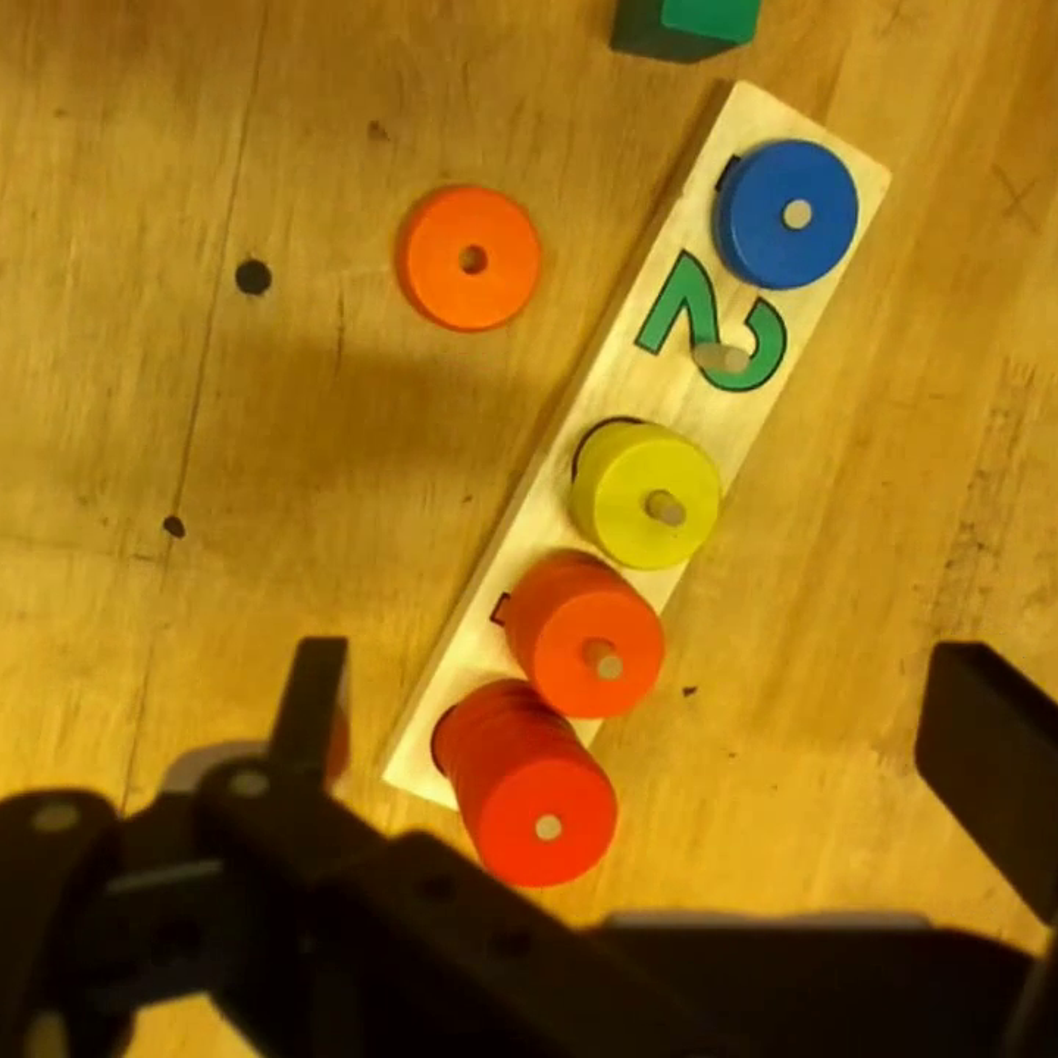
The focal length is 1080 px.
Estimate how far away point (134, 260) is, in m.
0.27
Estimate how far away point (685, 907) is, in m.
0.36
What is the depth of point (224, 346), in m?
0.28
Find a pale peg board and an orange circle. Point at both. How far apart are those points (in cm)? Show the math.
Pale peg board: at (634, 384), depth ≈ 29.5 cm
Orange circle: at (470, 240), depth ≈ 27.8 cm
Difference across the image ≈ 5.7 cm
Depth difference = 29.5 - 27.8 = 1.7 cm
Distance = sqrt(difference across the image^2 + depth difference^2) = sqrt(5.7^2 + 1.7^2) = 5.9 cm
